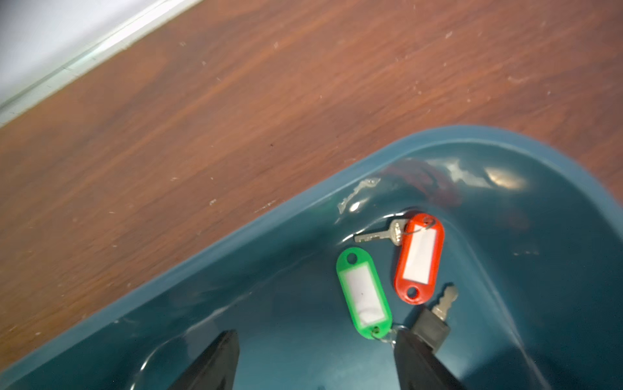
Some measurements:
Input: the green tag at pixel (368, 307) broader than 10mm
Format: JSON
Output: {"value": true}
Input: what is distance of the green tag at pixel (368, 307) to the camera
In mm, please. Format: JSON
Output: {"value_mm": 117}
Input: What's the distance from my viewpoint to the red oblong tag at pixel (422, 239) in mm? Format: JSON
Output: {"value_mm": 119}
